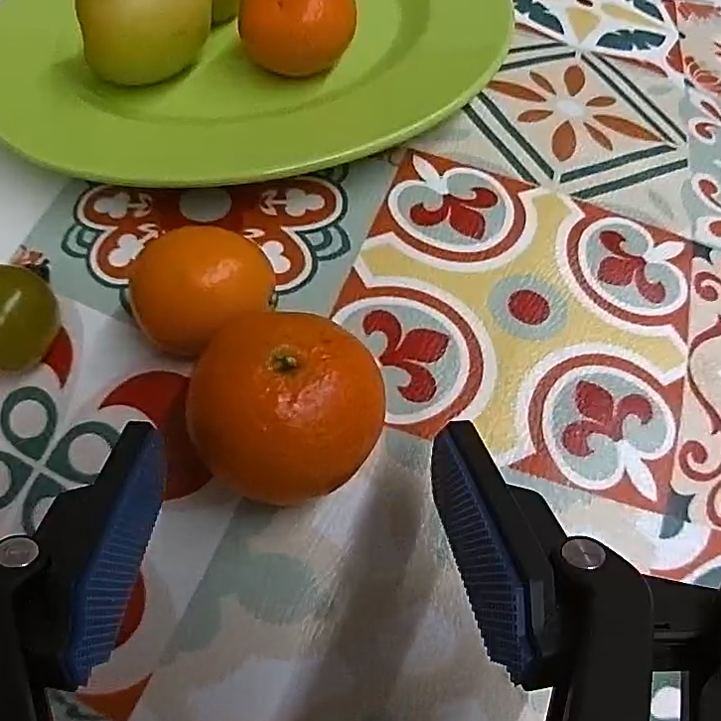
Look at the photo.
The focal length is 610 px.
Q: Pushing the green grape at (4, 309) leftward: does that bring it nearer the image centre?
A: no
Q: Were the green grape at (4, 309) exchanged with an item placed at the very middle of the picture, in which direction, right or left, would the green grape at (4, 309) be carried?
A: right
